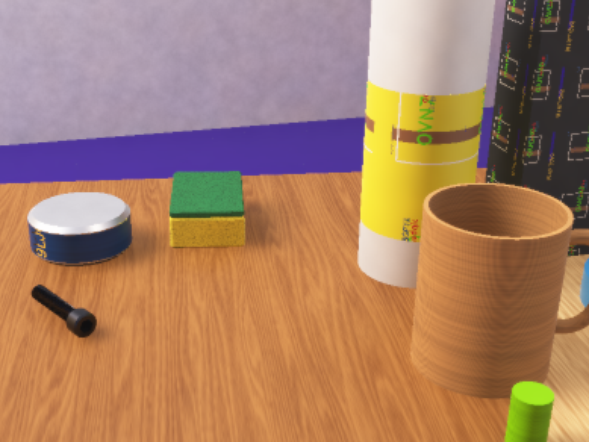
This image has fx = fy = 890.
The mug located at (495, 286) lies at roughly 52.9cm from the camera.
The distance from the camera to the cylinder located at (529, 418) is 49.8cm.
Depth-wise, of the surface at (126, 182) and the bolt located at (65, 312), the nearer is the bolt located at (65, 312).
